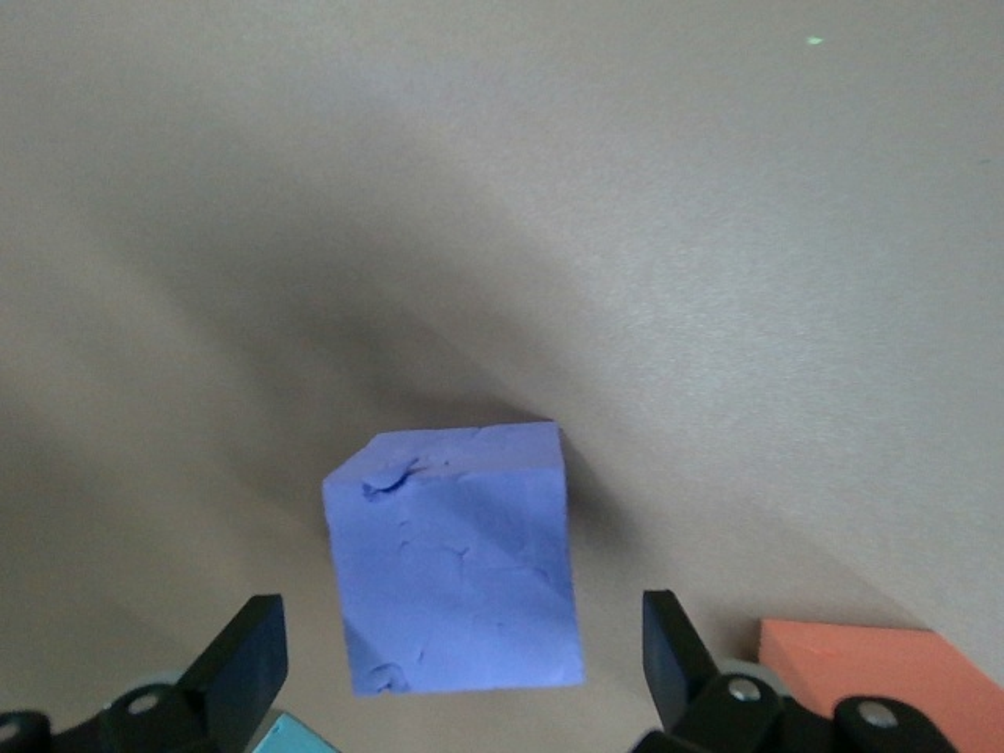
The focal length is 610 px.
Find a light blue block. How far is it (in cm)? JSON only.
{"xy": [447, 518], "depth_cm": 15.0}
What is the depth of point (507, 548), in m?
0.150
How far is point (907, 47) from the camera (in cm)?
18.1
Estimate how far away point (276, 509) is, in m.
0.216
